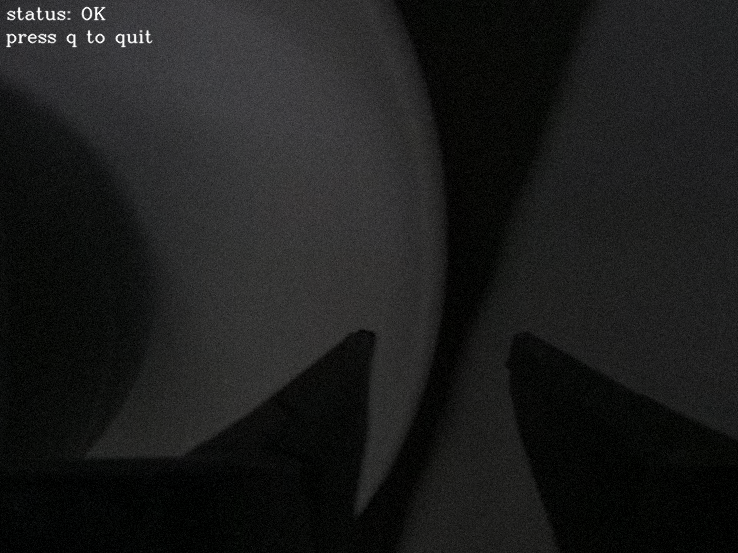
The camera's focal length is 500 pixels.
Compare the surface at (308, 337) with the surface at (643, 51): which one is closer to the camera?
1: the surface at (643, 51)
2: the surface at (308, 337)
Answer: 1
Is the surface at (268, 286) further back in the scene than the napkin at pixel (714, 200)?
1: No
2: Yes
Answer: 2
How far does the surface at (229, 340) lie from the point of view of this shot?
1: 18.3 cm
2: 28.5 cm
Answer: 1
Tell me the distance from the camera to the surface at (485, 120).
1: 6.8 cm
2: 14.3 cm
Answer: 2
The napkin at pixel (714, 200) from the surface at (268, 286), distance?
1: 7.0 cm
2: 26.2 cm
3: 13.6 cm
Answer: 3
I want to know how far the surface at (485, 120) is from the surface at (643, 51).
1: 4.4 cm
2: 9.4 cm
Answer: 1
